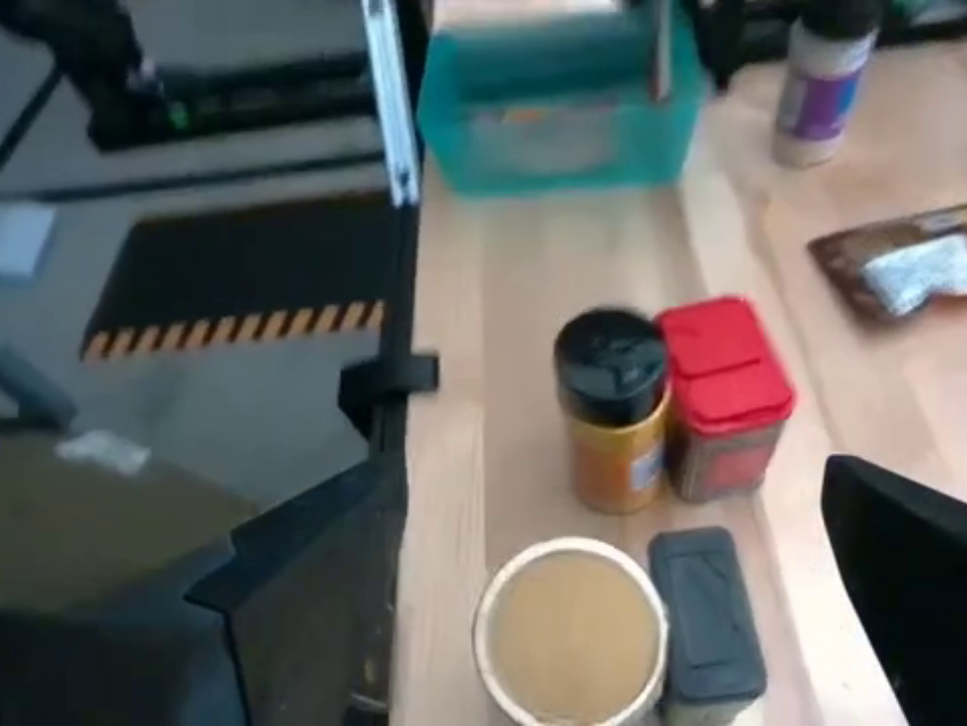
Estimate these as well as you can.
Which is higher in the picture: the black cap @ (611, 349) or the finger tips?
The black cap @ (611, 349).

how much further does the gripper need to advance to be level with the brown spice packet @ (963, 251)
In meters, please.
0.284 m.

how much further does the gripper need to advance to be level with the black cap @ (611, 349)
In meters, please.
0.140 m.

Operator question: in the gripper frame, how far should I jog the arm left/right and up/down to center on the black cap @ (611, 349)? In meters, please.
Right: 0.011 m; down: 0.026 m.

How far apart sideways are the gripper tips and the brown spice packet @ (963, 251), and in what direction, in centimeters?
Right: 22.9 cm.

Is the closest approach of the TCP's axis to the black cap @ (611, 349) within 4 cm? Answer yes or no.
Yes.

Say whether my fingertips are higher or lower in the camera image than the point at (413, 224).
Lower.

